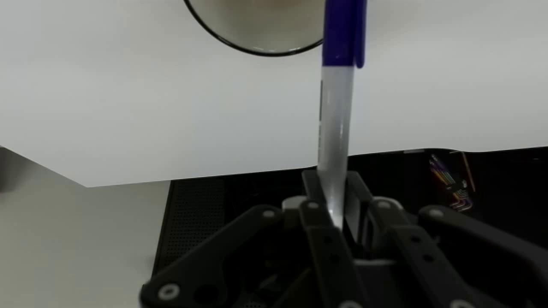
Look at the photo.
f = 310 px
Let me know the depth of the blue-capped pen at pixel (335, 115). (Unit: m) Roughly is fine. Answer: Close to 0.15 meters.
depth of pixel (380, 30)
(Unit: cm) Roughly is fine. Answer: Close to 29 centimeters.
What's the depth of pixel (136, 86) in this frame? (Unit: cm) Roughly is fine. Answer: Maybe 37 centimeters.
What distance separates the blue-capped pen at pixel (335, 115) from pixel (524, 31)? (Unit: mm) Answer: Approximately 258 millimeters.
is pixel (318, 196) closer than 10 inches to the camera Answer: Yep
